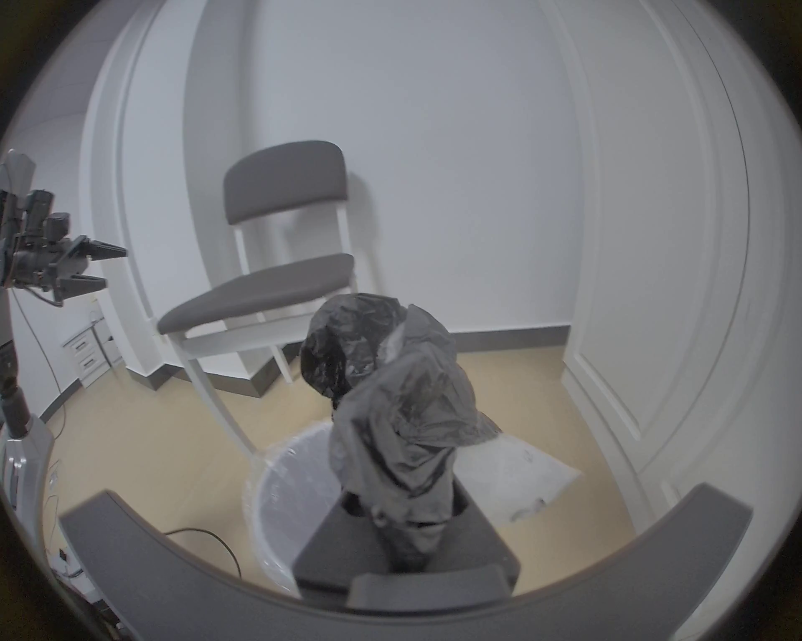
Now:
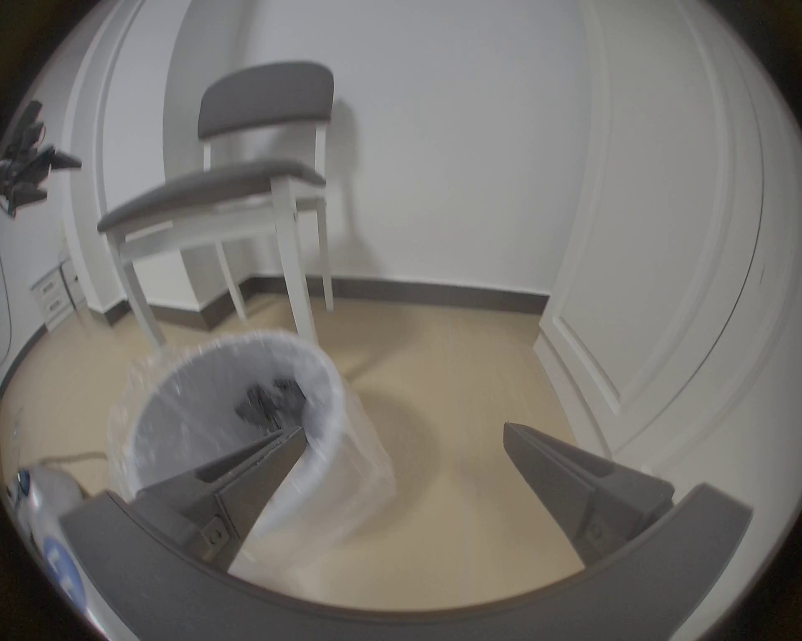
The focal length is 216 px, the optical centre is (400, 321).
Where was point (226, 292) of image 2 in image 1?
[271, 359]
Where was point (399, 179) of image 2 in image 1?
[419, 245]
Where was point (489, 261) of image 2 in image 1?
[509, 305]
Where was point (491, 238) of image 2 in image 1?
[508, 285]
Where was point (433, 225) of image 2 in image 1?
[454, 282]
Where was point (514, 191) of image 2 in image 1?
[523, 238]
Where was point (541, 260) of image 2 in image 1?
[558, 295]
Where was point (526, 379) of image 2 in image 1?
[557, 414]
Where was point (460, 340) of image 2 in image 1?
[492, 384]
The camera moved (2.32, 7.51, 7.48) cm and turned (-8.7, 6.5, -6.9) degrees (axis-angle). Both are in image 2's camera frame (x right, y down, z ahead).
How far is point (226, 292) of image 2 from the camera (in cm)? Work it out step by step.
In image 1: (271, 359)
Lens distortion: too large to triangulate
Estimated depth: about 66.1 cm
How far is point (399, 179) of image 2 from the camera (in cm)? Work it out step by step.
In image 1: (419, 245)
Lens distortion: too large to triangulate
Estimated depth: about 57.8 cm
